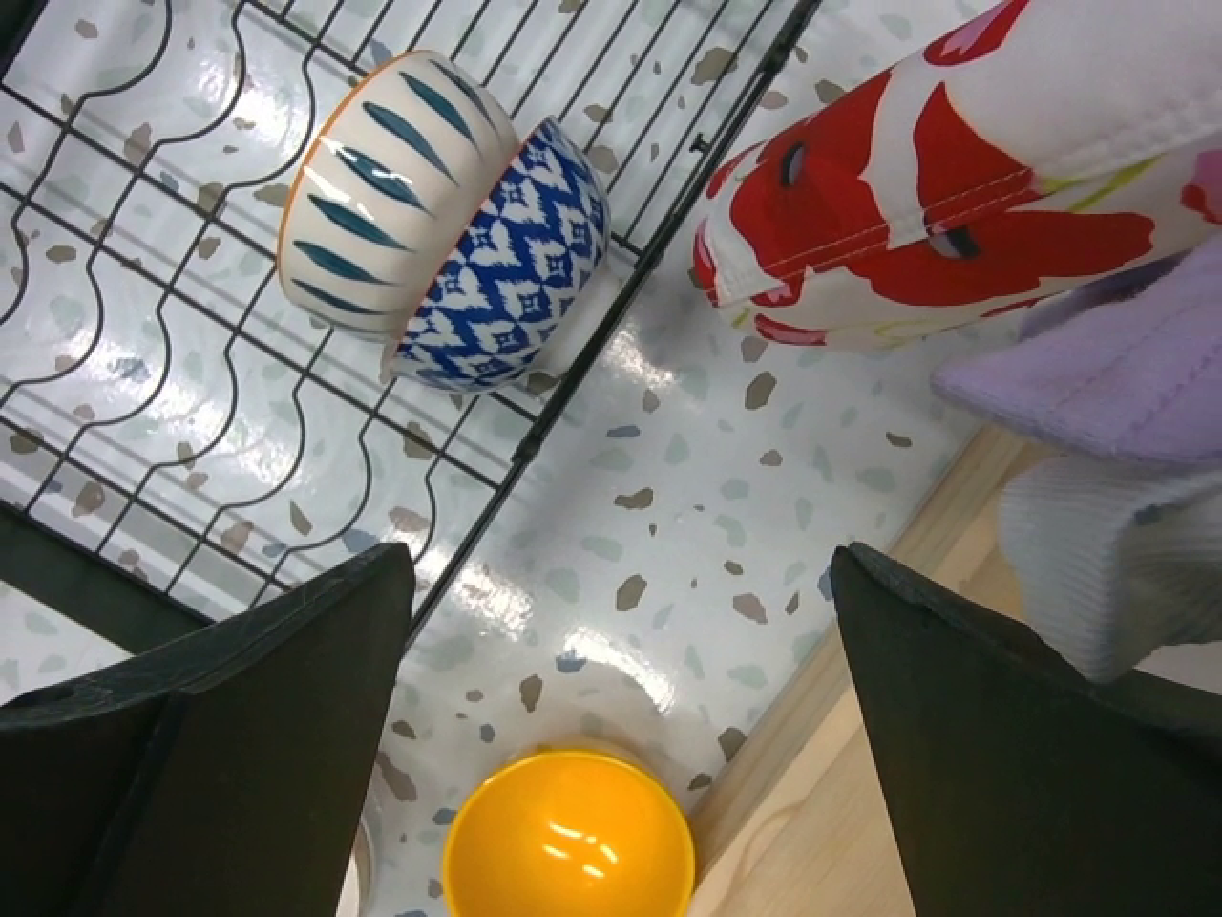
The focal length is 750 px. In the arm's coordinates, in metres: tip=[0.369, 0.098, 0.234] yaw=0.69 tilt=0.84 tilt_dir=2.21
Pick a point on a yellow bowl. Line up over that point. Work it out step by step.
Yellow bowl: pixel (569, 831)
Spot straight below the gripper: (598, 487)
Offset right in the picture ~ -0.015 m
Offset up in the picture ~ -0.165 m
Picture right, in the arm's axes = (cos(yaw), sin(yaw)) = (cos(0.69), sin(0.69)) = (0.771, 0.637)
Picture up, in the arm's axes = (-sin(yaw), cos(yaw)) = (-0.637, 0.771)
Move = offset right * picture right + offset up * picture up = -0.015 * (0.771, 0.637) + (-0.165) * (-0.637, 0.771) = (0.094, -0.137) m
Goal = tip + move = (0.369, 0.098) + (0.094, -0.137) = (0.463, -0.039) m
Length of the move = sqrt(0.094**2 + (-0.137)**2) = 0.166 m
Lined up before moving (within 0.02 m)? 0.166 >= 0.02, so no
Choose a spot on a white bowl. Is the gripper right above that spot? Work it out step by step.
White bowl: pixel (417, 144)
Spot straight below the gripper: (598, 487)
Offset right in the picture ~ -0.062 m
Offset up in the picture ~ 0.121 m
Picture right, in the arm's axes = (cos(yaw), sin(yaw)) = (cos(0.69), sin(0.69)) = (0.771, 0.637)
Picture up, in the arm's axes = (-sin(yaw), cos(yaw)) = (-0.637, 0.771)
Move = offset right * picture right + offset up * picture up = -0.062 * (0.771, 0.637) + 0.121 * (-0.637, 0.771) = (-0.125, 0.054) m
Goal = tip + move = (0.369, 0.098) + (-0.125, 0.054) = (0.244, 0.152) m
Length of the move = sqrt((-0.125)**2 + 0.054**2) = 0.136 m
Lined up (within 0.02 m)? 0.136 >= 0.02, so no
